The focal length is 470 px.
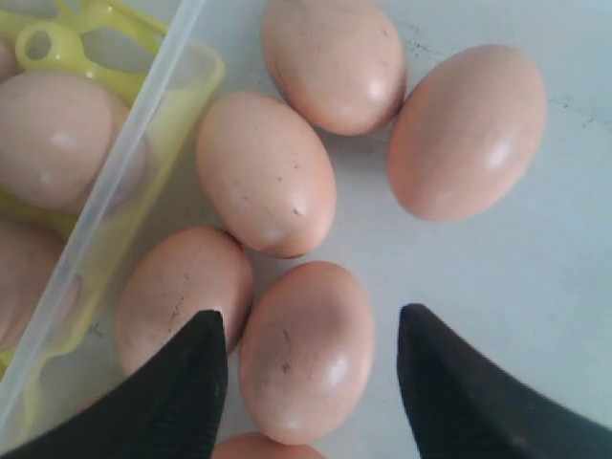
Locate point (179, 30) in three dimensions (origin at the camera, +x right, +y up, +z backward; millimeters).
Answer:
(-33, 47, -124)

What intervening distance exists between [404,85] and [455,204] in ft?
0.137

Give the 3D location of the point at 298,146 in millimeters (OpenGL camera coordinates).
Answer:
(-2, 19, -140)

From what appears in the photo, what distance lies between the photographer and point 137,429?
6.9 cm

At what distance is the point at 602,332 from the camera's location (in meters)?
0.171

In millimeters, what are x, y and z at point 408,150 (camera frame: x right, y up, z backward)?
(31, 18, -140)

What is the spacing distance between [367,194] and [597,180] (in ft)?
0.271

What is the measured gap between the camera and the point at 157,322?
13.9 cm

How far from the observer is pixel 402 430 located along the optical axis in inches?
6.98

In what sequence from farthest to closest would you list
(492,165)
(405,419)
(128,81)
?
(405,419) → (128,81) → (492,165)

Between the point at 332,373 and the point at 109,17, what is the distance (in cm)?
13.6

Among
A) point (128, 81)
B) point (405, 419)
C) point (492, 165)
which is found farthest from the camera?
point (405, 419)

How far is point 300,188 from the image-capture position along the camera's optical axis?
0.454 feet

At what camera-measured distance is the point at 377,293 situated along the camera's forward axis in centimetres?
17.9

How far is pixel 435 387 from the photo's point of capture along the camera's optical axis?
9.2 centimetres

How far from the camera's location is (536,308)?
173 millimetres

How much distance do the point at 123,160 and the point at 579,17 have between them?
168 millimetres

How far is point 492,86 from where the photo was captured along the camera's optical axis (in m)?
0.131

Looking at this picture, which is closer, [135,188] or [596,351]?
[135,188]

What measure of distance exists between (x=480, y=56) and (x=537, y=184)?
0.062 metres

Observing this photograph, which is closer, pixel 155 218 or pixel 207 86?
pixel 207 86

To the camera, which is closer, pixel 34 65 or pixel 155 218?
pixel 34 65

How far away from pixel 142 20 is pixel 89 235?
0.245 ft
